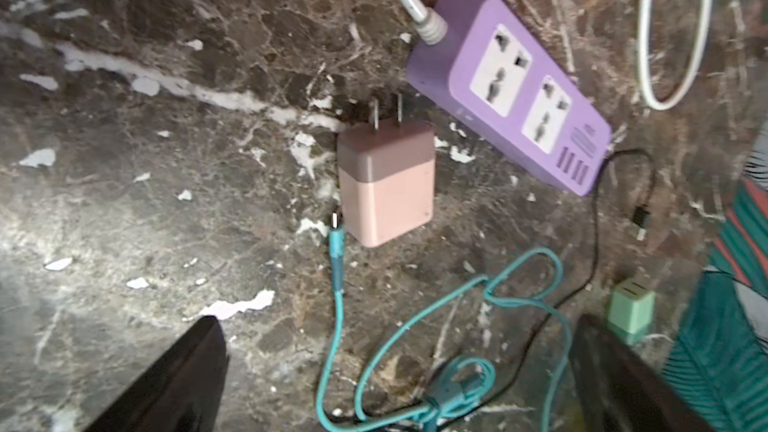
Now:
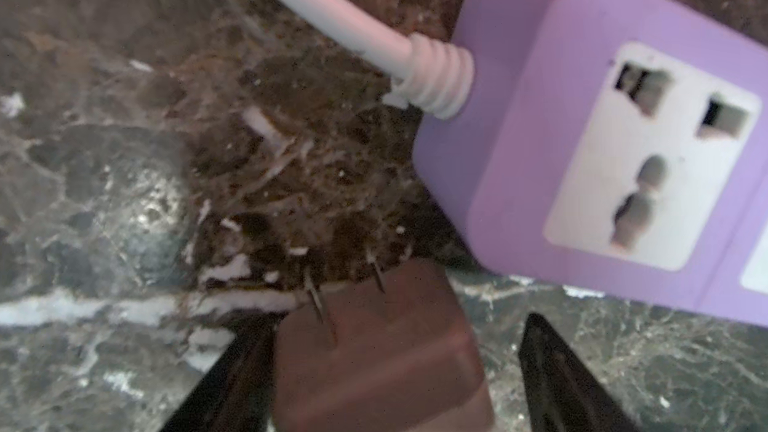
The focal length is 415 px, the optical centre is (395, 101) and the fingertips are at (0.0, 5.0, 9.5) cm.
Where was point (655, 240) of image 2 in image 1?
[499, 102]
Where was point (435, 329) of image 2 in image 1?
[421, 130]
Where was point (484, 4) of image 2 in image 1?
[447, 4]
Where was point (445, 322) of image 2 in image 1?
[424, 128]
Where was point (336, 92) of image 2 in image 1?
[385, 27]
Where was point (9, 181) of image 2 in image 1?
[249, 28]
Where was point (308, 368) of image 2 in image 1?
[366, 140]
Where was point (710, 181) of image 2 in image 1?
[516, 84]
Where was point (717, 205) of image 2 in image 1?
[517, 95]
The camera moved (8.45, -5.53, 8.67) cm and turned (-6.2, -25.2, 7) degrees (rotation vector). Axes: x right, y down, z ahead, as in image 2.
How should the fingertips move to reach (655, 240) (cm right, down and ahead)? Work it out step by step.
Same point in image 1: (499, 102)
Lens distortion: small
With the camera's turn undone = (499, 102) rotated by (6.2, 25.2, -7) degrees = (732, 21)
Parallax in y = 21 - 240 = -219 px
Pixels from centre = 21 - 101 = -80 px
Depth = (focal length * move down - pixels from centre * move ahead) / parallax = (415 * (-5.53) - (-80) * 8.67) / (-219) = (-2294.95 - (-693.6)) / (-219) = -1601.35 / (-219) = 7.3 cm
Right of the camera = (x - centre x) * depth / focal length = (655 - 395) * 7.3 / 415 = 4.6 cm
Down from the camera = (y - centre y) * depth / focal length = (240 - 101) * 7.3 / 415 = 2.4 cm
Offset = (right, down, depth) - fingertips = (4.6, 2.4, 7.3) - (0.0, 5.0, 9.5) = (4.6, -2.6, -2.2) cm
Would the fingertips close on that exact spot? no
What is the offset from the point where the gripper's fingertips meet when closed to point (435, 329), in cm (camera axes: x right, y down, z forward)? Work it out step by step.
Same point in image 1: (421, 130)
Lens distortion: small
With the camera's turn undone = (421, 130) rotated by (6.2, 25.2, -7) degrees = (624, 69)
Parallax in y = 69 - 329 = -260 px
Pixels from centre = 69 - 101 = -32 px
Depth = (focal length * move down - pixels from centre * move ahead) / parallax = (415 * (-5.53) - (-32) * 8.67) / (-260) = (-2294.95 - (-277.44)) / (-260) = -2017.51 / (-260) = 7.8 cm
Right of the camera: about 0.7 cm
Down from the camera: about 4.0 cm
Offset = (right, down, depth) - fingertips = (0.7, 4.0, 7.8) - (0.0, 5.0, 9.5) = (0.7, -1.0, -1.7) cm
Would the fingertips close on that exact spot? maybe
